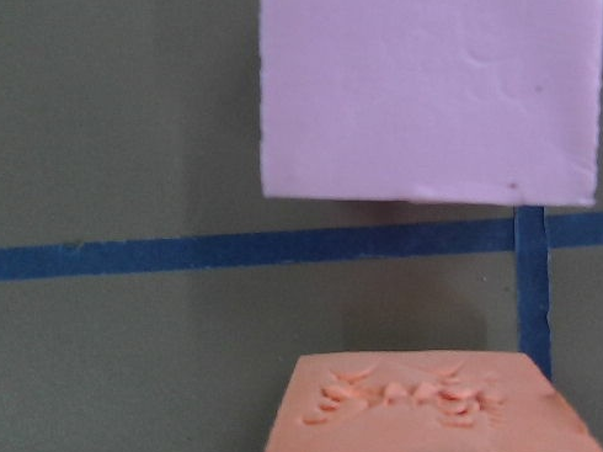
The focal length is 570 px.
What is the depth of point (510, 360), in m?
0.15
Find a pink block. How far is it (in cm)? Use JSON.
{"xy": [428, 54], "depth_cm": 10.3}
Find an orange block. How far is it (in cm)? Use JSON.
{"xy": [435, 436], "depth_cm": 10.9}
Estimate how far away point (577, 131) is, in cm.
10.5
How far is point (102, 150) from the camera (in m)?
0.16
